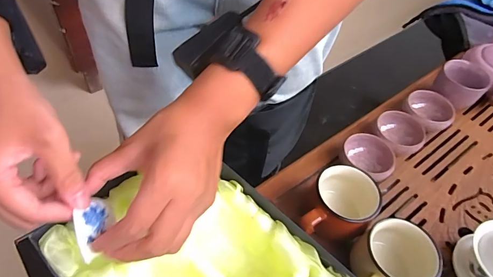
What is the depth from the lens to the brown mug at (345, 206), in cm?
39.6
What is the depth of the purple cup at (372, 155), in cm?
45.9
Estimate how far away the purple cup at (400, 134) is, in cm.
48.5
